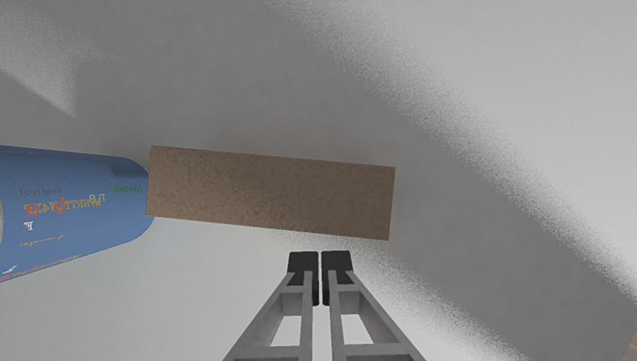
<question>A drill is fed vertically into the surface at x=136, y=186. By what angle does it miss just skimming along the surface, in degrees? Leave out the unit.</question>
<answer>0</answer>
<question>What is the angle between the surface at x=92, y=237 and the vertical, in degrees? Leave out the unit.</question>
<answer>0</answer>
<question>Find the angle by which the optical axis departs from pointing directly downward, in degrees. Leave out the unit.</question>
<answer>3</answer>
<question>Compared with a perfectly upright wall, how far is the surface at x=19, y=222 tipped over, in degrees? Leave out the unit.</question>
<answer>0</answer>
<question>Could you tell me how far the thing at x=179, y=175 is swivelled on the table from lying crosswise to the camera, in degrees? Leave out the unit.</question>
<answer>5</answer>
